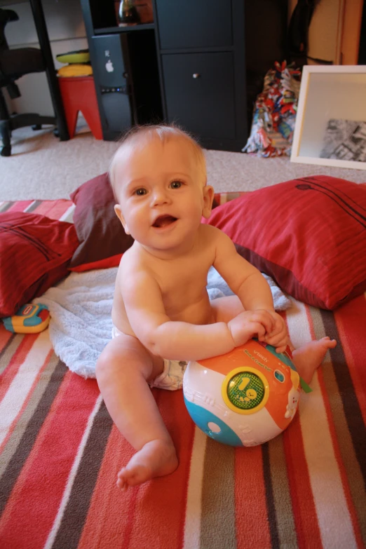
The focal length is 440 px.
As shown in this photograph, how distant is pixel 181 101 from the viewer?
219cm

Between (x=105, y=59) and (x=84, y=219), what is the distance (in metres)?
1.42

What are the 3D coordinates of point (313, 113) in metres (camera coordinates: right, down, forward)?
(0.57, -0.69, 1.92)

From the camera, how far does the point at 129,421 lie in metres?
0.68

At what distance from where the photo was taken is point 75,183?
6.45 feet

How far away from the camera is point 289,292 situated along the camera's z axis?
3.29 feet

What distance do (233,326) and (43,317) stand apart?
0.54 m

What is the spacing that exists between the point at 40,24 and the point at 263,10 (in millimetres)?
1197

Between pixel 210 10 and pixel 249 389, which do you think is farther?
pixel 210 10

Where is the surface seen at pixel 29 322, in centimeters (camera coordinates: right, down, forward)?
(-35, 11, 100)

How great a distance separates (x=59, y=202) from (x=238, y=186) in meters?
0.69

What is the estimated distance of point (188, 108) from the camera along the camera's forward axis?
7.17 feet

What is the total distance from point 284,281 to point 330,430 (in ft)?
1.27

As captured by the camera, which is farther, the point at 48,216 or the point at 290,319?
the point at 48,216

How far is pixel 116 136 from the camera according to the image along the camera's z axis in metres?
2.45

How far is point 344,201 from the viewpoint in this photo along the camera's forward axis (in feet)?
3.42

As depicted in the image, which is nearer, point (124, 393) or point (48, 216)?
point (124, 393)

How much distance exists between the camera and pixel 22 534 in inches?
23.9

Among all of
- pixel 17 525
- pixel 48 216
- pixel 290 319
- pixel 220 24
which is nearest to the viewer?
pixel 17 525

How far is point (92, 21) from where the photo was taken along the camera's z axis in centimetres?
226

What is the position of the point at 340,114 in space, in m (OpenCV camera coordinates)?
(0.66, -0.67, 1.87)

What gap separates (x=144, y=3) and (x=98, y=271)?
5.49ft

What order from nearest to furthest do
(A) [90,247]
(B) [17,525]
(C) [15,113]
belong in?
1. (B) [17,525]
2. (A) [90,247]
3. (C) [15,113]
